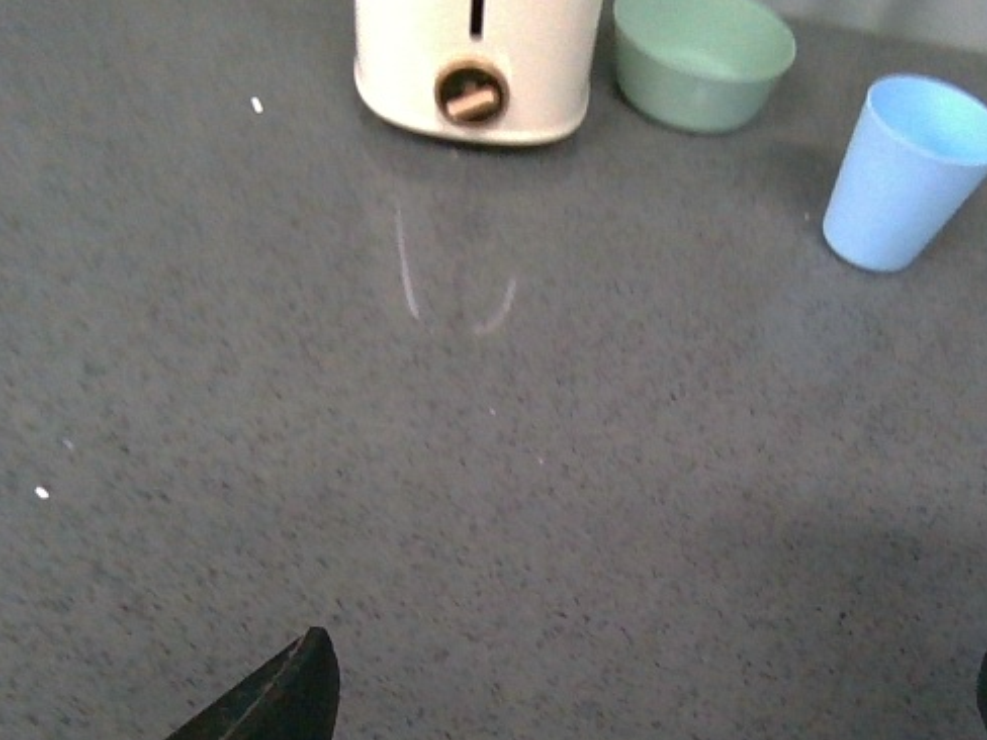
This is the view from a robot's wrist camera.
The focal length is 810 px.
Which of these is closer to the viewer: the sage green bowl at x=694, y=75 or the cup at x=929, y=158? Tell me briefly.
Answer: It looks like the cup is nearer.
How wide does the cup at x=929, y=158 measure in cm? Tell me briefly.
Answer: Maybe 6.8 cm.
